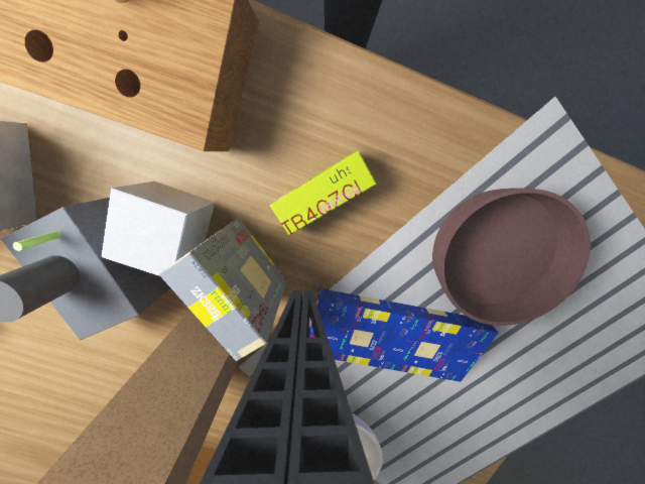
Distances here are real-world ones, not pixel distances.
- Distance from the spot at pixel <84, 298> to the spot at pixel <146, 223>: 3.2 inches
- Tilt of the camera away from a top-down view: 17°
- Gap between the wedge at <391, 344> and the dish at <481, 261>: 0.4 inches
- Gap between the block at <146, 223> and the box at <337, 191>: 1.9 inches
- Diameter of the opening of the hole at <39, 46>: 0.6 inches
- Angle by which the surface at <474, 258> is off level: 0°
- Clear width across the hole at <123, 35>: 0.2 inches
